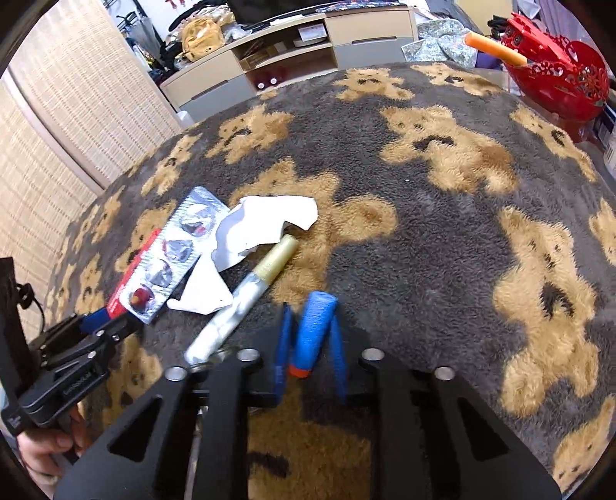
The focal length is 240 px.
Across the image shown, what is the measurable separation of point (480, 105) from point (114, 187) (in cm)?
63.5

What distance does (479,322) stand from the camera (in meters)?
0.093

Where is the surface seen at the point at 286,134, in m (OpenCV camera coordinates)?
(-0.021, -0.120, 0.219)

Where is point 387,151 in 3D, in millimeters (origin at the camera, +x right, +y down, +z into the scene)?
(63, -80, 167)

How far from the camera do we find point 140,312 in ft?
0.475

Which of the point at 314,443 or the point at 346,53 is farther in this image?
the point at 346,53

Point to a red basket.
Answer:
(554, 85)

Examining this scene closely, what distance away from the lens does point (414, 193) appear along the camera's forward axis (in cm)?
14.1

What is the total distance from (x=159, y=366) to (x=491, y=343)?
0.693 ft

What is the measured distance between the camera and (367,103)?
21.2 centimetres

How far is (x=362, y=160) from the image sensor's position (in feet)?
0.559

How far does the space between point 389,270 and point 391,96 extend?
210mm

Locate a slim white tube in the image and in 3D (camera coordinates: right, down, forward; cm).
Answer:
(239, 304), at (-4.0, 3.0, 13.2)

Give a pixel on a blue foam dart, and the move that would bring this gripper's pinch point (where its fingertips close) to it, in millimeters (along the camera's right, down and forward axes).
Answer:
[314, 331], offset (2, 0, -23)

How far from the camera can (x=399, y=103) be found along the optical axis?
0.199 m

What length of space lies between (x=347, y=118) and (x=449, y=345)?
0.212 metres

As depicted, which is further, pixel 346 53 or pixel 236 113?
pixel 346 53

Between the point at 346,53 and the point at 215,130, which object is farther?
the point at 346,53

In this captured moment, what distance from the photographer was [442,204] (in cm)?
13.1

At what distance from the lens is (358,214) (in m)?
0.146
